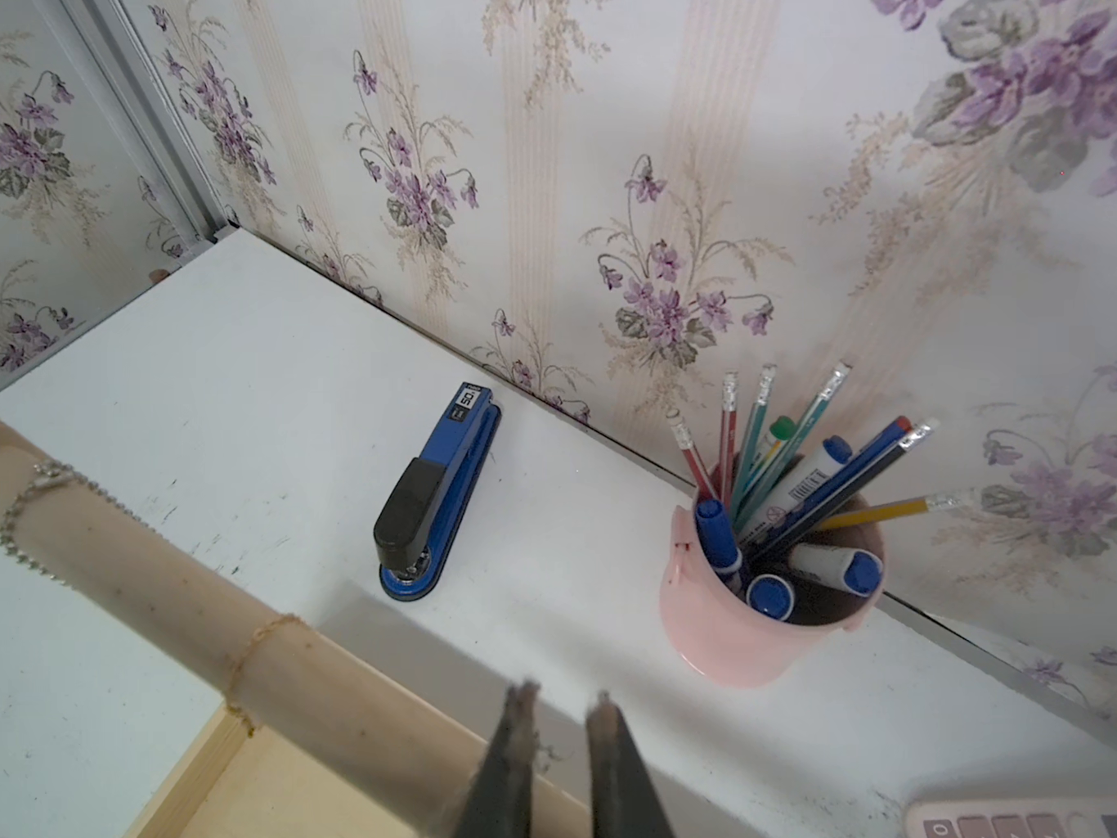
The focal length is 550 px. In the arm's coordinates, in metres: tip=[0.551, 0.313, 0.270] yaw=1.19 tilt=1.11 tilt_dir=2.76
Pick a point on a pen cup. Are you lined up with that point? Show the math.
Pen cup: at (733, 643)
Going straight down, the gripper lands at: (552, 824)
Gap right in the image ≈ 0.094 m
Gap up in the image ≈ 0.070 m
Image right, in the arm's axes = (cos(yaw), sin(yaw)) = (cos(1.19), sin(1.19)) = (0.372, 0.928)
Image up, in the arm's axes = (-sin(yaw), cos(yaw)) = (-0.928, 0.372)
Move = gap right × image right + gap up × image up = 0.094 × (0.372, 0.928) + 0.070 × (-0.928, 0.372) = (-0.030, 0.113) m
Goal = tip + move = (0.551, 0.313) + (-0.030, 0.113) = (0.521, 0.426) m
Length of the move = √((-0.030)² + 0.113²) = 0.117 m
Lined up (within 0.02 m)? 0.117 ≥ 0.02, so no
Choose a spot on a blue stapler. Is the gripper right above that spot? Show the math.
Blue stapler: at (423, 514)
Going straight down, the gripper lands at: (552, 824)
Gap right in the image ≈ -0.082 m
Gap up in the image ≈ 0.145 m
Image right, in the arm's axes = (cos(yaw), sin(yaw)) = (cos(1.19), sin(1.19)) = (0.372, 0.928)
Image up, in the arm's axes = (-sin(yaw), cos(yaw)) = (-0.928, 0.372)
Move = gap right × image right + gap up × image up = -0.082 × (0.372, 0.928) + 0.145 × (-0.928, 0.372) = (-0.165, -0.022) m
Goal = tip + move = (0.551, 0.313) + (-0.165, -0.022) = (0.386, 0.291) m
Length of the move = √((-0.165)² + (-0.022)²) = 0.166 m
Lined up (within 0.02 m)? 0.166 ≥ 0.02, so no
